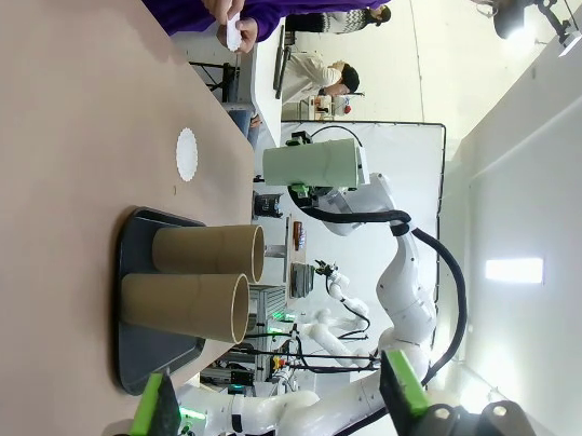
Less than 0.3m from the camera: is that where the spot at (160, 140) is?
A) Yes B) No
B
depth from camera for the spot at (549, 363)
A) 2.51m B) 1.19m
A
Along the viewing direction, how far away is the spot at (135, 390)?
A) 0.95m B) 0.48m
B
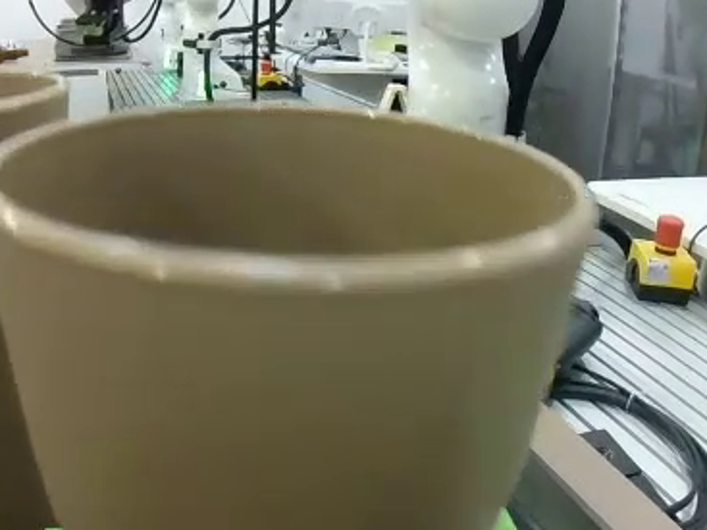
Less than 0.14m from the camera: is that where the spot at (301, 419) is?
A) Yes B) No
A
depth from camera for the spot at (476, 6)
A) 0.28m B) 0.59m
B
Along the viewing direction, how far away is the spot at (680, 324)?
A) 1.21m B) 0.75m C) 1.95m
B
